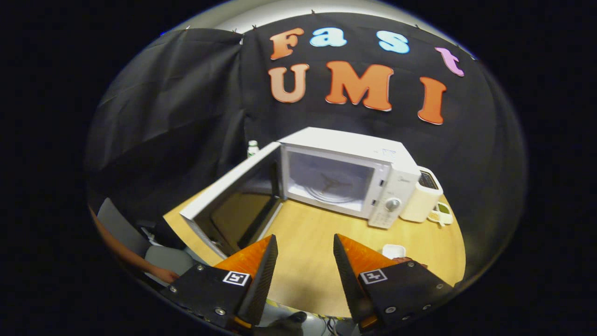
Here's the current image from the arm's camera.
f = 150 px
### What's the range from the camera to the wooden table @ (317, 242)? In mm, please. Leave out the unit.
390

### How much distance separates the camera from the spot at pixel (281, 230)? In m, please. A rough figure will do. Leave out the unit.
0.43

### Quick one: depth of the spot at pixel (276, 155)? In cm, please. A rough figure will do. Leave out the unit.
43

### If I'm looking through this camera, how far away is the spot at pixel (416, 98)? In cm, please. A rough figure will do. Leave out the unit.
50

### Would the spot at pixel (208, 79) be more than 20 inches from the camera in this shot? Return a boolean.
true

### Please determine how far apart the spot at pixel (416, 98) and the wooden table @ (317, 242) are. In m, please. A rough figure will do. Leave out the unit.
0.84

